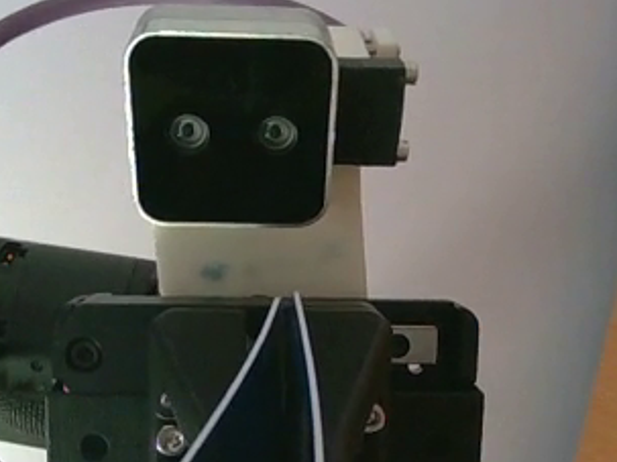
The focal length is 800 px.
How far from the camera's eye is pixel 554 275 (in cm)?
78.3

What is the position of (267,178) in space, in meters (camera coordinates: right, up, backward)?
(-0.009, 0.011, -0.171)

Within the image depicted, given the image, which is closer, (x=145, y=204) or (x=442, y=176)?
(x=145, y=204)

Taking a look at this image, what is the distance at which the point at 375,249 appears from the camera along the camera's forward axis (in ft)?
2.531

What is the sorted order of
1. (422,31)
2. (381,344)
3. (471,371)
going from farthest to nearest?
1. (422,31)
2. (471,371)
3. (381,344)

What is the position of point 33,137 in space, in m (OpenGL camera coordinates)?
(-0.251, 0.084, -0.739)

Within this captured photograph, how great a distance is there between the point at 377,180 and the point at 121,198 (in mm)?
241

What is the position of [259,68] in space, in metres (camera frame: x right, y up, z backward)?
(-0.010, 0.032, -0.160)

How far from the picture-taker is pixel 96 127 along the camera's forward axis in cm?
74.2

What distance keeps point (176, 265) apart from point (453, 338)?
69 mm

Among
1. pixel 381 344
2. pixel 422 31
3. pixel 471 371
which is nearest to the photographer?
pixel 381 344

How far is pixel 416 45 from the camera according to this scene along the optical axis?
761 mm

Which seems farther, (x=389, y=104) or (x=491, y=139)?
(x=491, y=139)

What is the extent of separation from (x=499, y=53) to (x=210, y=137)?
2.130 ft

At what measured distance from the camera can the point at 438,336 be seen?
0.192 meters

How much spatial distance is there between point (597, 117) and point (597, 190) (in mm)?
70

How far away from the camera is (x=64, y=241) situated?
2.449 ft

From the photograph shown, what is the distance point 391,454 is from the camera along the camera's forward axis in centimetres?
18.7

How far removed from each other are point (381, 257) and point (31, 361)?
0.550 meters

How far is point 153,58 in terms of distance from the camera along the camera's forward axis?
0.156 m

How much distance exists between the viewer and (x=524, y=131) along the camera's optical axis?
77.3 centimetres

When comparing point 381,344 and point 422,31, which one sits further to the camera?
point 422,31

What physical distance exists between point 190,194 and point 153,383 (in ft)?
0.133
